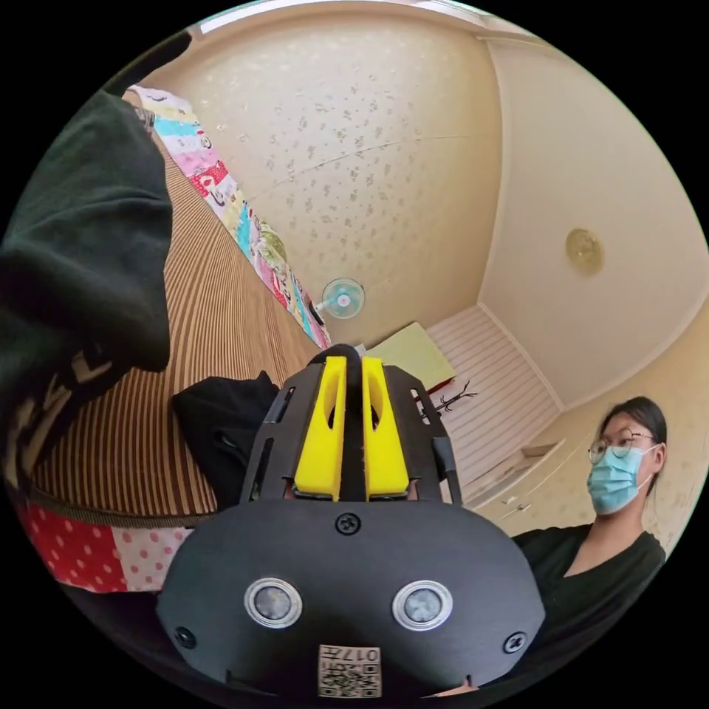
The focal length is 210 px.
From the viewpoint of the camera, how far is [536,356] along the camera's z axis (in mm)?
2444

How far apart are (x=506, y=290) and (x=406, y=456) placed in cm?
348.4

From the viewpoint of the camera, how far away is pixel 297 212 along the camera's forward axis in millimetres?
1352

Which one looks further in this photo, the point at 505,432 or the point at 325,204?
the point at 505,432

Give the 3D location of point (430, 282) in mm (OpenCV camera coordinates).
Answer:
(967, -1053, 2553)

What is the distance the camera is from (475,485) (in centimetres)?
226.8

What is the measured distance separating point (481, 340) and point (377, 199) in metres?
2.663

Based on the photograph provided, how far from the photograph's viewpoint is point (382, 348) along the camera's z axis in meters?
3.078

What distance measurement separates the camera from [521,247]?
6.128 ft

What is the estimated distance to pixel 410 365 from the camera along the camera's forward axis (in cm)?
285.6

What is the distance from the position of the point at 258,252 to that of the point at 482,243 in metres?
2.772

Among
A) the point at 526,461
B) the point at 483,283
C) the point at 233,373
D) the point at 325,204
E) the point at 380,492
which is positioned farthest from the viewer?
the point at 483,283

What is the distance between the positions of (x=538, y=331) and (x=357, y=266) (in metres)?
2.601

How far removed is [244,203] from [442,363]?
2819 mm

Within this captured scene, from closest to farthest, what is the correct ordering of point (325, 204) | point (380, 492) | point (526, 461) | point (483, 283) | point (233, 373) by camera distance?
point (380, 492) → point (233, 373) → point (325, 204) → point (526, 461) → point (483, 283)

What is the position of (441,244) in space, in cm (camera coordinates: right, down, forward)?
(97.8, -137.2, 209.0)

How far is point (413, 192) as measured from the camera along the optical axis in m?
1.503

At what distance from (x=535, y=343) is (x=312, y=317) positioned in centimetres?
305.7

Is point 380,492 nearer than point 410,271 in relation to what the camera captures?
Yes

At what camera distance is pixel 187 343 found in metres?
0.277

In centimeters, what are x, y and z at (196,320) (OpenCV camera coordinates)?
(-30.6, -7.8, 32.1)

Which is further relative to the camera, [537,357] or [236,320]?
[537,357]

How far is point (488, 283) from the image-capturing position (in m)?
2.835
